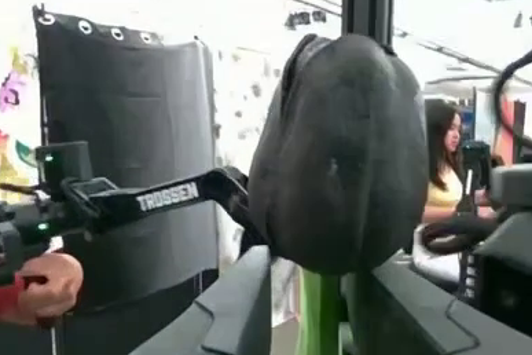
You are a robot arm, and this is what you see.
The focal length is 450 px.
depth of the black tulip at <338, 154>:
7.9 centimeters
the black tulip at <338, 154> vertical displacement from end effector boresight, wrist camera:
Up by 3.4 centimeters
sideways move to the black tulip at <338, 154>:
Right by 0.4 centimeters
